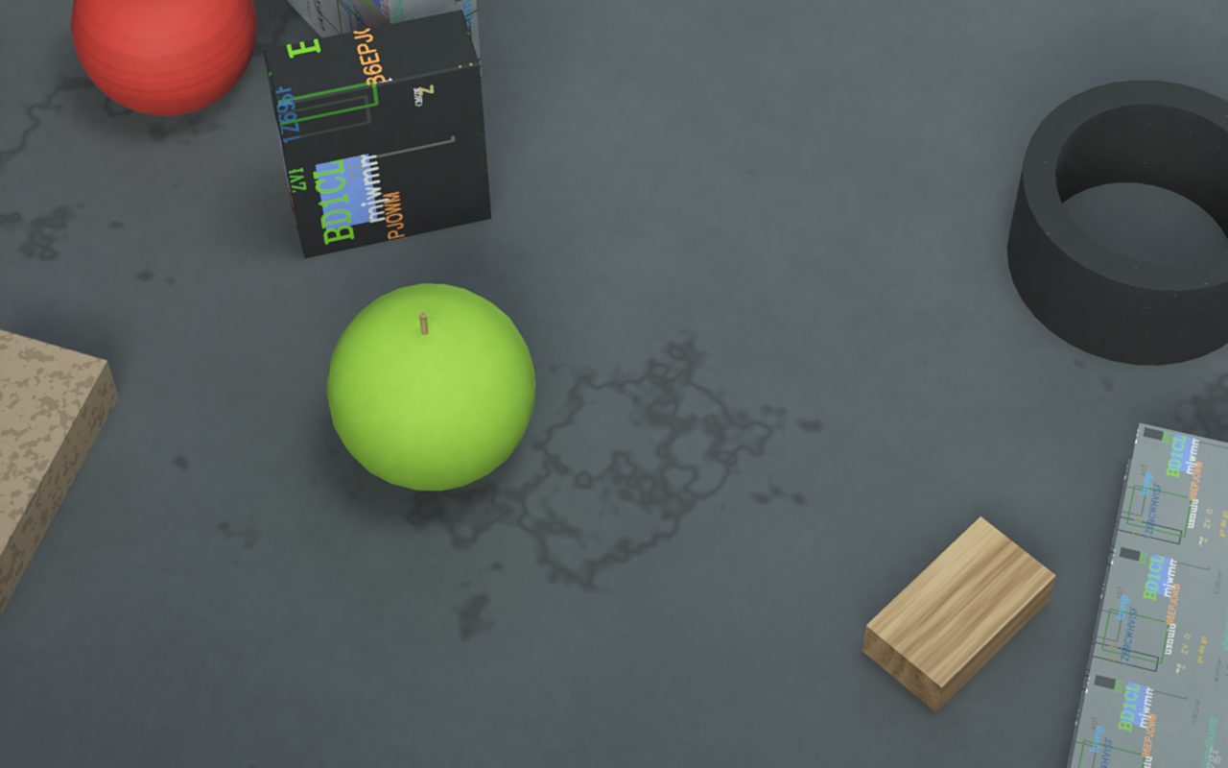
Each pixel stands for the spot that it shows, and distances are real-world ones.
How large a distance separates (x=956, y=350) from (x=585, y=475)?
151 mm

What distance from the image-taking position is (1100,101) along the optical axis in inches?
37.94

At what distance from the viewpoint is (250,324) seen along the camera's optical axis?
3.172 ft

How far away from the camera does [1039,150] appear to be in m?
0.950

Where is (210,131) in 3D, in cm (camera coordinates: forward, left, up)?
(102.1, 16.3, 10.2)

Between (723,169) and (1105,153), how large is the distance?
5.90 inches

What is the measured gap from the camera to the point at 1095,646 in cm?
85.9

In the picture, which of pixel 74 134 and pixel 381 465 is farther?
pixel 74 134

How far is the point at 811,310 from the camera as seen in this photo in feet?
3.179

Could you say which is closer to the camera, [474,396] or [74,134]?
[474,396]

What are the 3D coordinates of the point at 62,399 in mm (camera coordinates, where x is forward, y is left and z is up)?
(917, 200, -6)

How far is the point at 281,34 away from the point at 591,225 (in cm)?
16.4

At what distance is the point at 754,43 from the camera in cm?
104.5

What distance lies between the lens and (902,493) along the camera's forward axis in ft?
3.027

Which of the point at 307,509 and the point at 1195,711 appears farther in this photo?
the point at 307,509

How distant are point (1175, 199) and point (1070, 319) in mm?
86

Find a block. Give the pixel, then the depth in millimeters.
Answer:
[957,613], 873 millimeters

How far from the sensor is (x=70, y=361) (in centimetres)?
92.6
